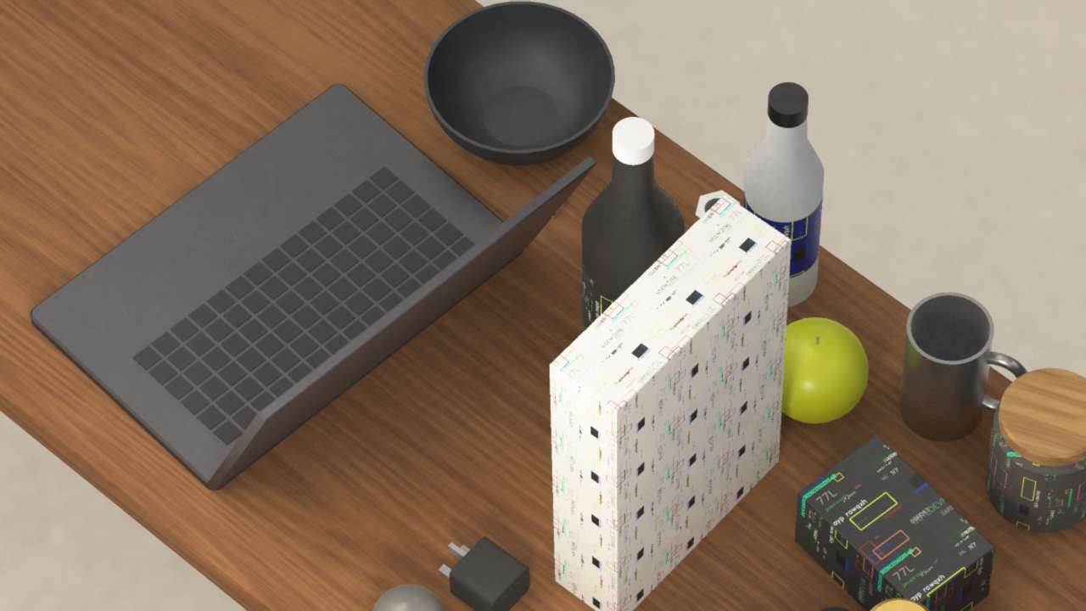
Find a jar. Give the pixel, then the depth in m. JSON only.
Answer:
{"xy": [1040, 451], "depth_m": 3.098}

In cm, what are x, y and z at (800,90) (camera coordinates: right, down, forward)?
(19.1, -15.9, 313.3)

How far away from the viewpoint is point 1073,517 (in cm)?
316.8

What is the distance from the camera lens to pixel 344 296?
3300 millimetres

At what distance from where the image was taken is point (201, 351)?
3.273 metres

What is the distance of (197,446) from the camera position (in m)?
3.225

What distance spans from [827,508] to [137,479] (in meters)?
0.529

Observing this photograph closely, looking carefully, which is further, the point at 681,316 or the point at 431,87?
the point at 431,87

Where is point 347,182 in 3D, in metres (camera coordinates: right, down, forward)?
(-0.155, -0.097, 3.363)

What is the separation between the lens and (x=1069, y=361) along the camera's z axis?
4.224 meters

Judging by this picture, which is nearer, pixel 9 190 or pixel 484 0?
pixel 9 190

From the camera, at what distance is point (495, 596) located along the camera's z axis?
3.120m

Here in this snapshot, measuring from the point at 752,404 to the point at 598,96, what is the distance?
1.269 feet

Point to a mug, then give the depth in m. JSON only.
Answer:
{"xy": [948, 367], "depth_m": 3.146}

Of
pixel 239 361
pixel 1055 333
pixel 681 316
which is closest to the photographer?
pixel 681 316

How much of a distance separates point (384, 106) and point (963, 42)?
3.887 feet

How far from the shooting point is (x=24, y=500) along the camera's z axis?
163.43 inches

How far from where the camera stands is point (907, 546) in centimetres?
309.7

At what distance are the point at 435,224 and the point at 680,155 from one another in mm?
209
